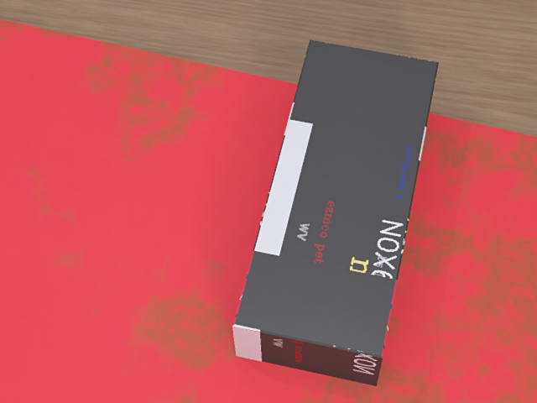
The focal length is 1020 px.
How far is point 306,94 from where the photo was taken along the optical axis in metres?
0.512

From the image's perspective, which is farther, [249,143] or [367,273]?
[249,143]

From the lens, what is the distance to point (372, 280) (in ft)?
1.513

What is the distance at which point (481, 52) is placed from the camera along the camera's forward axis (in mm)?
574

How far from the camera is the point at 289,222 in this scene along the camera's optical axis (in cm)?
47.7

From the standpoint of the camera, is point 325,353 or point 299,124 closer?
point 325,353

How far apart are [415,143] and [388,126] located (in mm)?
16

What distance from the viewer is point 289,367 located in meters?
0.480

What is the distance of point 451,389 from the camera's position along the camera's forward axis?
475 mm

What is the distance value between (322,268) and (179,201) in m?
0.099

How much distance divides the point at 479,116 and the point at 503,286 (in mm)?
103

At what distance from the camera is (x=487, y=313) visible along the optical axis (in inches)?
19.42

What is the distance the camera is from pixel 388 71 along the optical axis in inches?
20.41

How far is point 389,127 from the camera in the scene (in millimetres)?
502

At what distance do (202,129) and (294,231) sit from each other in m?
0.103

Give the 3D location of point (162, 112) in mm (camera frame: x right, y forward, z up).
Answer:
(-58, 555, 49)

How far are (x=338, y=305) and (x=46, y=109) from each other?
8.16 inches

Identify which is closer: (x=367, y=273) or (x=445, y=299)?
(x=367, y=273)

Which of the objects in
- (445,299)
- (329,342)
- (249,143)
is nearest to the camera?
(329,342)

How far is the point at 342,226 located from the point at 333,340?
57 mm

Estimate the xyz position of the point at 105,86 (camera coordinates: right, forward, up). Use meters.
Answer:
(-0.090, 0.564, 0.064)

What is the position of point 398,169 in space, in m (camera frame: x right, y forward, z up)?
(0.063, 0.490, 0.016)

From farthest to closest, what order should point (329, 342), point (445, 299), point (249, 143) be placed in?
point (249, 143) → point (445, 299) → point (329, 342)
